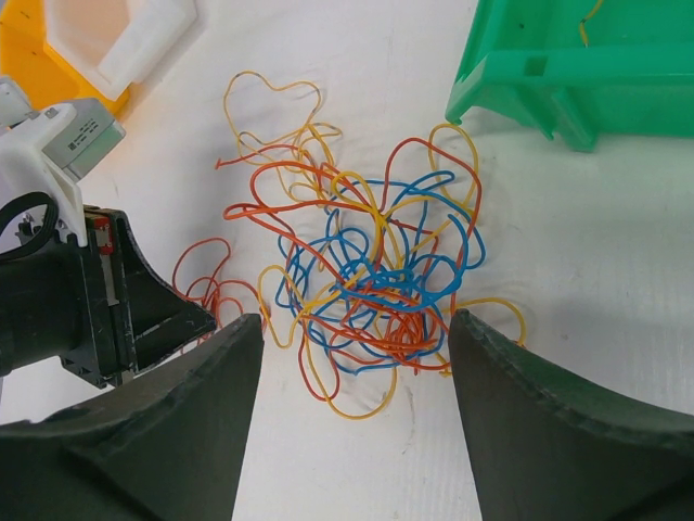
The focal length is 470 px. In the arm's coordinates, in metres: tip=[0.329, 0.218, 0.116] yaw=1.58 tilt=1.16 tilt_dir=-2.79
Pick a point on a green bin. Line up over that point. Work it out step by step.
Green bin: pixel (658, 65)
Going straight down, the gripper lands at: (485, 327)
Gap right in the picture ≈ 0.087 m
Gap up in the picture ≈ 0.067 m
Picture right, in the arm's axes = (cos(yaw), sin(yaw)) = (cos(1.58), sin(1.58)) = (-0.009, 1.000)
Picture up, in the arm's axes = (-sin(yaw), cos(yaw)) = (-1.000, -0.009)
Move = gap right × picture right + gap up × picture up = 0.087 × (-0.009, 1.000) + 0.067 × (-1.000, -0.009) = (-0.068, 0.086) m
Target = tip + move = (0.329, 0.218) + (-0.068, 0.086) = (0.261, 0.304) m
Distance to move = √((-0.068)² + 0.086²) = 0.110 m
Already lined up (within 0.02 m)? 0.110 ≥ 0.02, so no
